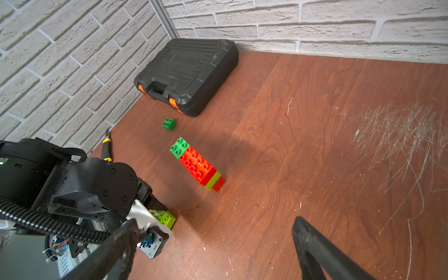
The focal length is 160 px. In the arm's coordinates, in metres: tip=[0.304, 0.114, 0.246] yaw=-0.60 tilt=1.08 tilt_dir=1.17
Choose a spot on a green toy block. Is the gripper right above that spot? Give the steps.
Green toy block: at (178, 149)
Spot straight below the gripper: (263, 241)
Offset right in the image ≈ -0.116 m
Offset up in the image ≈ 0.129 m
Image right, in the arm's axes = (cos(yaw), sin(yaw)) = (cos(-0.60), sin(-0.60)) = (0.825, -0.565)
Image up, in the arm's axes = (-sin(yaw), cos(yaw)) = (0.565, 0.825)
Move = offset right × image right + offset up × image up = -0.116 × (0.825, -0.565) + 0.129 × (0.565, 0.825) = (-0.023, 0.172) m
Goal = tip + move = (0.304, 0.114) + (-0.023, 0.172) = (0.281, 0.286) m
Distance to move = √((-0.023)² + 0.172²) = 0.174 m
Lined up (within 0.02 m)? 0.174 ≥ 0.02, so no
